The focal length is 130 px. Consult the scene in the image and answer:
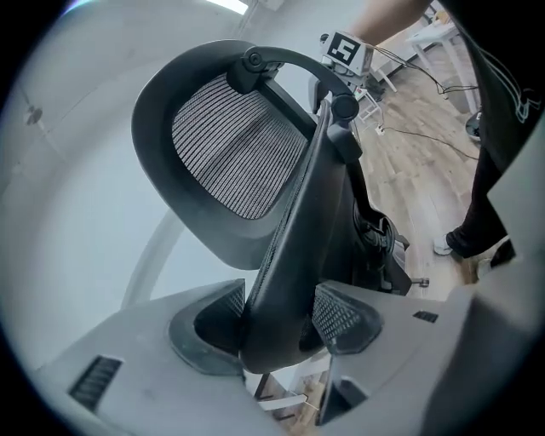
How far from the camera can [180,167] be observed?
13.5cm

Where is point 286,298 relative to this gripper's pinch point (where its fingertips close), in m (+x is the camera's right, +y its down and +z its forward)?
(0.002, 0.014, -0.014)

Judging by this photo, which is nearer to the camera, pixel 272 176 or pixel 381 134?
pixel 272 176

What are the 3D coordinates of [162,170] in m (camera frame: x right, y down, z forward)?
(-0.139, -0.058, 0.124)

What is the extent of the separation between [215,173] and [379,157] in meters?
1.829

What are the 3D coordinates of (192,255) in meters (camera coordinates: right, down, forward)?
(-0.644, 0.300, 0.880)

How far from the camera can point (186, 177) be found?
137 millimetres

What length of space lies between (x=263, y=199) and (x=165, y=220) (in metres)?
1.020

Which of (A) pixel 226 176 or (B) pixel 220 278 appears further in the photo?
(B) pixel 220 278

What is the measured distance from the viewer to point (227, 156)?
0.156 metres

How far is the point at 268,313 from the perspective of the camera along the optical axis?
3.53 inches

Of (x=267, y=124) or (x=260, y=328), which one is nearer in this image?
(x=260, y=328)

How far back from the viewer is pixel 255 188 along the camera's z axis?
167mm

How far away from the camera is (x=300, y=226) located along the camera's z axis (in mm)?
110

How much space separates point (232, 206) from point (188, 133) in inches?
4.84

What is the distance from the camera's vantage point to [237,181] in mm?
158

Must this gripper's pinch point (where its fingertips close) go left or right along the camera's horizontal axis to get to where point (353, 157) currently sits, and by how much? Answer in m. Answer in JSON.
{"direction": "right", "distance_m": 0.100}

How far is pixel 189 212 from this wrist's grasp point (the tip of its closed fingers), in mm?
128

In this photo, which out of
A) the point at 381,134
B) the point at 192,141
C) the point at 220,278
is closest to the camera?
the point at 192,141

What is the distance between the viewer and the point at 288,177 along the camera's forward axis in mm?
192

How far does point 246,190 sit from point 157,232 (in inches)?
39.76

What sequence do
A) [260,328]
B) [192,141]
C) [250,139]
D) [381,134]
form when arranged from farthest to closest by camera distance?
[381,134] > [250,139] > [192,141] > [260,328]

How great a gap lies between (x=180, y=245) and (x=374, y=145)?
2.425 meters

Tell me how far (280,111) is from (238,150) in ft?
0.512

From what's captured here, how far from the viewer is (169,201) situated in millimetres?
129

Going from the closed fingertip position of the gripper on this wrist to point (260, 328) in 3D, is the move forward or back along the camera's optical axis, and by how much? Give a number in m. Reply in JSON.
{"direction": "back", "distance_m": 0.025}

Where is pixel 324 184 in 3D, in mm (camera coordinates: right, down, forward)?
(52, -35, 127)
